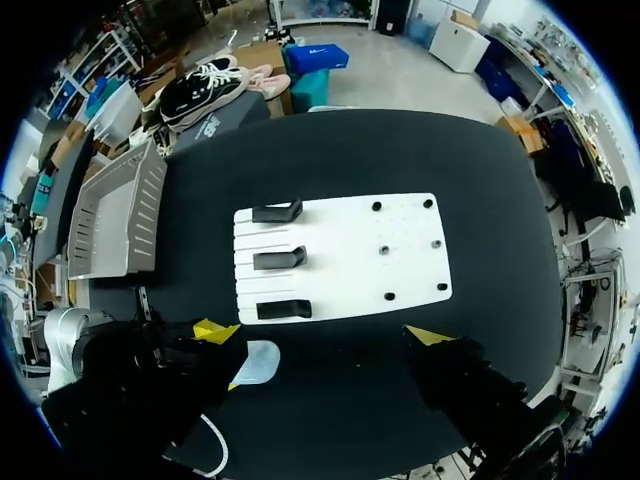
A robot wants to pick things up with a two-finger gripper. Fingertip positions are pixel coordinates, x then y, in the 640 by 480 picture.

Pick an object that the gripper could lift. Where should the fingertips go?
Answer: [[284, 291], [288, 324]]

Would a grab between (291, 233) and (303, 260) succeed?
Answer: No

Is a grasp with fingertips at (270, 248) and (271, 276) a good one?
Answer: Yes

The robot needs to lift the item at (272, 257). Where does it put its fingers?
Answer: [[281, 245], [284, 277]]

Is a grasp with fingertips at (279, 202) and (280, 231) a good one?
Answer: Yes

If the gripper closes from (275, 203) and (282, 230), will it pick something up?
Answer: Yes

